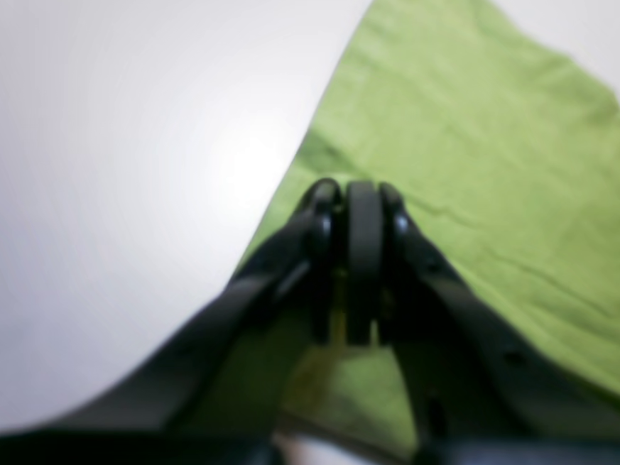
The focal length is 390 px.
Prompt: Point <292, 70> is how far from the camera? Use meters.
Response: 0.214 meters

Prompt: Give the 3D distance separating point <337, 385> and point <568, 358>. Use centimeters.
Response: 13.3 centimeters

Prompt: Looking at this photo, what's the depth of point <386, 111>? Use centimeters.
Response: 22.1 centimeters

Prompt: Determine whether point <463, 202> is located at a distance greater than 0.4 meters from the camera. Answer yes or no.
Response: no

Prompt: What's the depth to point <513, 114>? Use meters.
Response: 0.245 meters

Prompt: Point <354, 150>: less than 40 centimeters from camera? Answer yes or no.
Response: yes

